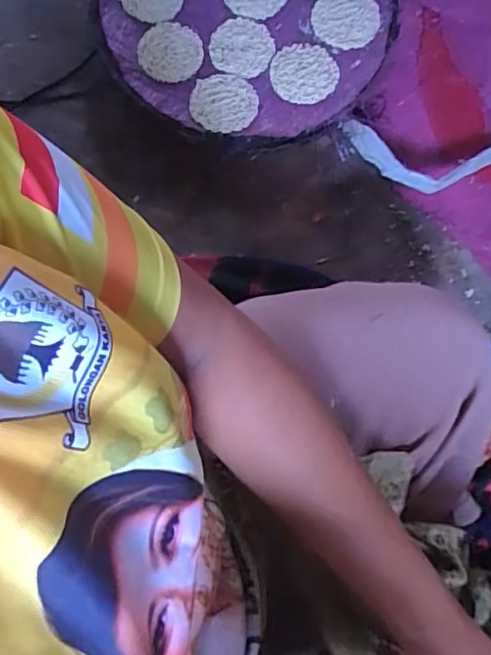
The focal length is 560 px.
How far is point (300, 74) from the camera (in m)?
0.636
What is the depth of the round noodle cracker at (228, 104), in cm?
64.6
